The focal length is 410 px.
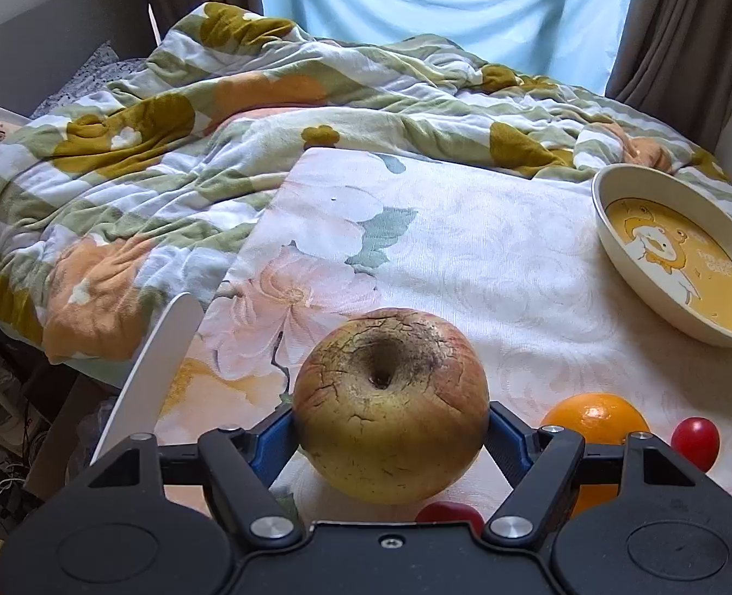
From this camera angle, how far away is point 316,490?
0.528 feet

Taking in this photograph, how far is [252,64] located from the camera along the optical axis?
2.568ft

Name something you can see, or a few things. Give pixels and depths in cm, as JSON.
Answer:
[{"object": "plate", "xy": [618, 251], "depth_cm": 22.6}]

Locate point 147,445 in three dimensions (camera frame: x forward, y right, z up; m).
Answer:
(0.084, -0.054, -0.035)

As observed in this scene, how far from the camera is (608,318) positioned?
0.735 feet

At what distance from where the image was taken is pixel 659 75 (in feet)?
3.131

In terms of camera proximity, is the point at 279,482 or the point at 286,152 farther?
the point at 286,152

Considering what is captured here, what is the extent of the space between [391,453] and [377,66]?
880 mm

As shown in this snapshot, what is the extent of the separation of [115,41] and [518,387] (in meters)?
1.505

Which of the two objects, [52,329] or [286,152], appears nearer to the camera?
[52,329]

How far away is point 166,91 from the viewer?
719mm

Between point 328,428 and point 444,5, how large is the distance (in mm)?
1508

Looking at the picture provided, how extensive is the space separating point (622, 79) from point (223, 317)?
151.9 centimetres

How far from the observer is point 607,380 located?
19.6 centimetres

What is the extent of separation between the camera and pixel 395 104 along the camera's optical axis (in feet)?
2.536

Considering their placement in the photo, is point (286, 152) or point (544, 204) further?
point (286, 152)

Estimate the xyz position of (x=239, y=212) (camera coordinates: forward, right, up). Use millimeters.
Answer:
(583, -191, 128)

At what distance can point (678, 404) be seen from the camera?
0.601 feet
